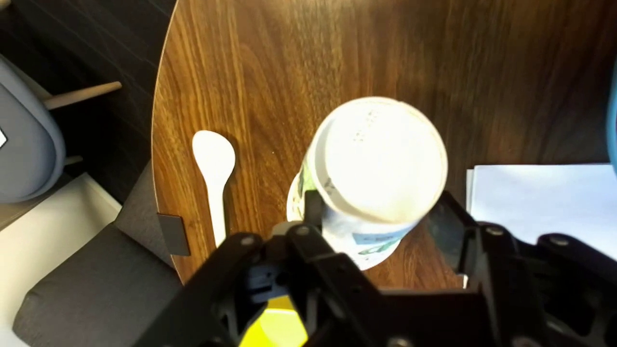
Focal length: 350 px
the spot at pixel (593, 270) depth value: 0.102 metres
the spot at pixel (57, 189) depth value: 1.698 metres
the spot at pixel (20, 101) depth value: 1.150 metres
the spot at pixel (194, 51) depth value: 0.265 metres
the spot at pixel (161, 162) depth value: 0.321 metres
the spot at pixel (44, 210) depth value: 1.627 metres
